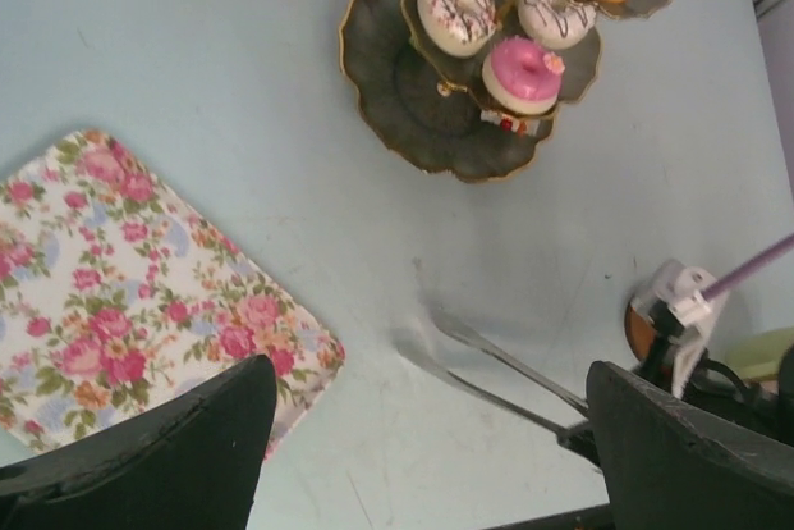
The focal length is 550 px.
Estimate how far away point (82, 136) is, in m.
0.452
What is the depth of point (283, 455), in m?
0.477
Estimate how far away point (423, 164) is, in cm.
54.4
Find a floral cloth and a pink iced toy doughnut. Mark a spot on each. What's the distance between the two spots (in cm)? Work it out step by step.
Floral cloth: pixel (78, 300), depth ≈ 43.7 cm
Pink iced toy doughnut: pixel (523, 67), depth ≈ 45.8 cm
Difference in the image plane ≈ 40.9 cm
Depth difference = 45.8 − 43.7 = 2.1 cm
Straight-line distance = √(difference in the image plane² + depth difference²) = √(40.9² + 2.1²) = 41.0 cm
